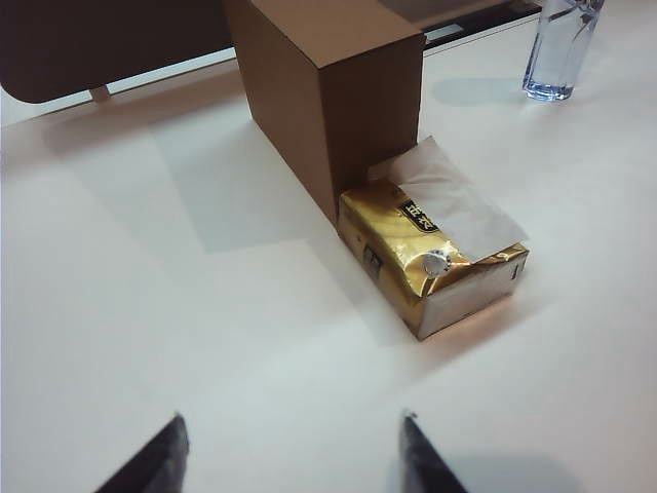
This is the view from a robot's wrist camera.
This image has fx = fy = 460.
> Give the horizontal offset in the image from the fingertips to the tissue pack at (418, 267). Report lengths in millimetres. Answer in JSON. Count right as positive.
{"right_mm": 68}
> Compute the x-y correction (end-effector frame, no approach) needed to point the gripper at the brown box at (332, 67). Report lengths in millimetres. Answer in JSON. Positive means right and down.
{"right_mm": 3, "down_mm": -31}
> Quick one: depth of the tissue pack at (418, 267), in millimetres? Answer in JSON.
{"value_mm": 350}
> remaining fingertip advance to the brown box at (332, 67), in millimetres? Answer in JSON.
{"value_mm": 285}
